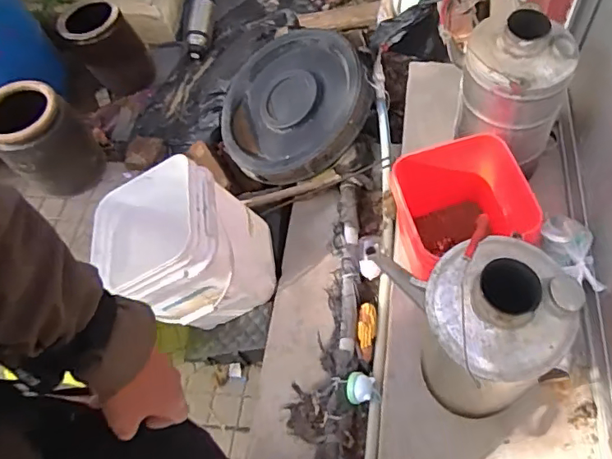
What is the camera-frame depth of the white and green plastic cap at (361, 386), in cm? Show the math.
Edges: (358, 371), (358, 405)
True size across the view ≈ 7.7 cm
Apparent size = 405 - 371 = 34 px
Focal length ≈ 530 px
Distance = focal length × true size / apparent size = 530 × 7.7 / 34 = 120.0 cm
